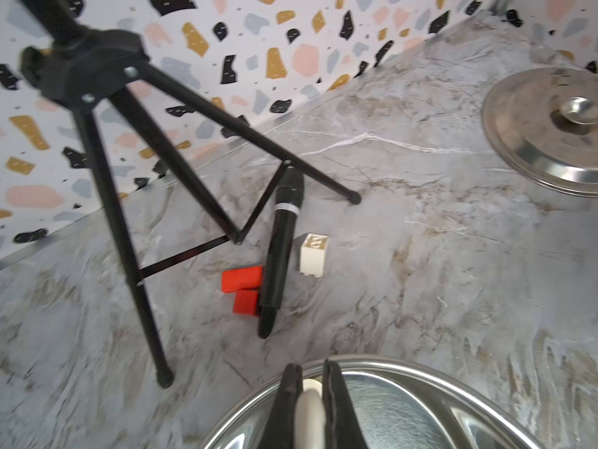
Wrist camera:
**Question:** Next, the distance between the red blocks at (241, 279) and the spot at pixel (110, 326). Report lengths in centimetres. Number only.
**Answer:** 20.0

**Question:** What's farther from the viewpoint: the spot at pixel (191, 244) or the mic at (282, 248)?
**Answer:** spot at pixel (191, 244)

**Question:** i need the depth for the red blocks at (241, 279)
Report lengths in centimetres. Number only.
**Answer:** 35.7

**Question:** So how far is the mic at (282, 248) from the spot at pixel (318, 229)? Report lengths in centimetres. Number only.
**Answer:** 6.9

